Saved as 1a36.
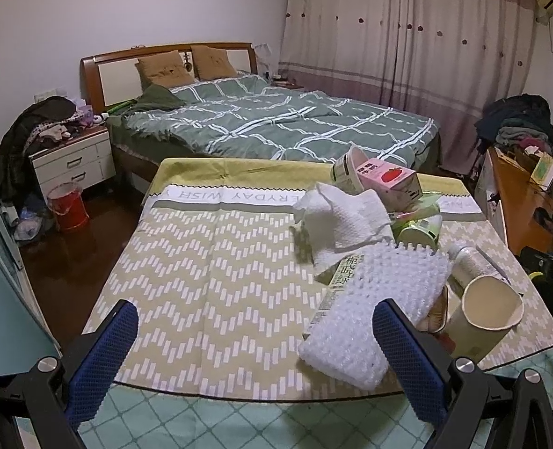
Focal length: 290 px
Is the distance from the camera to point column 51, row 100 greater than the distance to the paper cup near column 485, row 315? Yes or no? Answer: yes
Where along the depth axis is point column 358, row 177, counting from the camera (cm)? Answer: around 40.7 cm
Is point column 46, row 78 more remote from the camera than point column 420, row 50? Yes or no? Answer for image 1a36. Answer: no
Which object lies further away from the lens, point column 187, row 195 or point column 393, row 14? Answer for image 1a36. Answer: point column 393, row 14
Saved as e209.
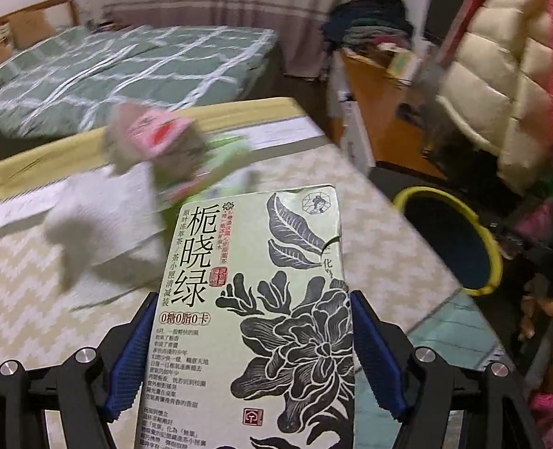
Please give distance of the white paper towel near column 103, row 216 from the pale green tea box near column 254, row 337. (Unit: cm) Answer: around 20.0 cm
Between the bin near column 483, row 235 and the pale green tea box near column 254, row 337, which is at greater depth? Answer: the bin
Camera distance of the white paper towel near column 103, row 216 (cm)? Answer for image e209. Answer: around 21.8 cm
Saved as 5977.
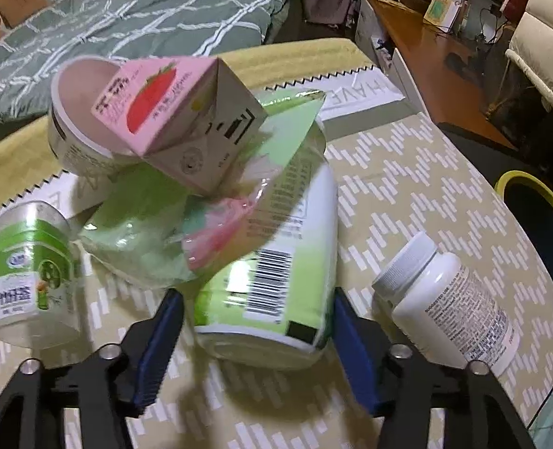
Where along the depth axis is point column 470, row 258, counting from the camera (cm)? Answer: around 17.0 cm
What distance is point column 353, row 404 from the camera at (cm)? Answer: around 12.0 cm
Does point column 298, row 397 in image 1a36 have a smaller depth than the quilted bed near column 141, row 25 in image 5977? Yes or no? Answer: yes
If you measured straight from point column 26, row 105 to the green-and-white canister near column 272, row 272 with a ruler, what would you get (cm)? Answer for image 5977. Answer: around 96.3 cm
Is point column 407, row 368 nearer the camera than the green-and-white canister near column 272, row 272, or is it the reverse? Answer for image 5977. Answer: point column 407, row 368
